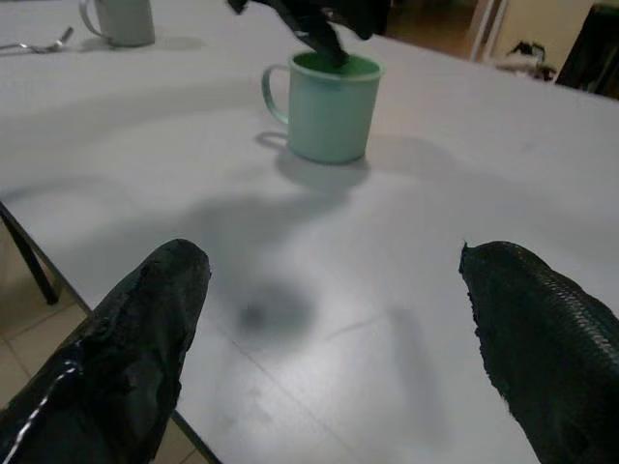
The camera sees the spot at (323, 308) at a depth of 24 centimetres.
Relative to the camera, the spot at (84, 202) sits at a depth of 30 centimetres.
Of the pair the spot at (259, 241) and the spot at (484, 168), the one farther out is the spot at (484, 168).
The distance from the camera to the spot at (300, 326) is 23 centimetres.
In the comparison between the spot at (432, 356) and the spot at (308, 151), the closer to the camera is the spot at (432, 356).
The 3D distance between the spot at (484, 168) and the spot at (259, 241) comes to 24 centimetres.
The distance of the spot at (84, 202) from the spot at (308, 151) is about 19 centimetres.
